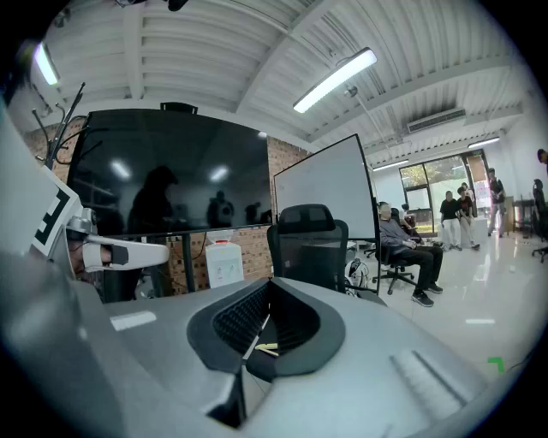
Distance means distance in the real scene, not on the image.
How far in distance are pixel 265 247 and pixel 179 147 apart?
1.383m

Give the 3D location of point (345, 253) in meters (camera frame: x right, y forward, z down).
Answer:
(0.416, 0.661, 0.210)

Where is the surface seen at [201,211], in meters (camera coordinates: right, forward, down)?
(-0.343, 0.586, -0.024)

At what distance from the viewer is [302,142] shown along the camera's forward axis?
2.299 metres

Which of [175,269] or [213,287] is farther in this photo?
[175,269]

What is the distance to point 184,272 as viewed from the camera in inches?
42.24

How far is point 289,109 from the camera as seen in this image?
5.590 feet

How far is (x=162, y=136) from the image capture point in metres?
0.474

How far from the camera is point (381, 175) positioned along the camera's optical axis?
10.464 feet

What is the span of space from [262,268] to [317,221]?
44.57 inches

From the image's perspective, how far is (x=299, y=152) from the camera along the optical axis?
85.83 inches

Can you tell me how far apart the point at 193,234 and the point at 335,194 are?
1377 mm

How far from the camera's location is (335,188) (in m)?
1.018

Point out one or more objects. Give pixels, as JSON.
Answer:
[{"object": "hanger", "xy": [262, 346]}]

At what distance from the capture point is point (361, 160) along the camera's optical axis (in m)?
0.825

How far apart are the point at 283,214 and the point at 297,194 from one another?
26.56 inches

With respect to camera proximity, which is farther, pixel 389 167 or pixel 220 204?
pixel 389 167

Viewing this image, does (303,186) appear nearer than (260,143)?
No
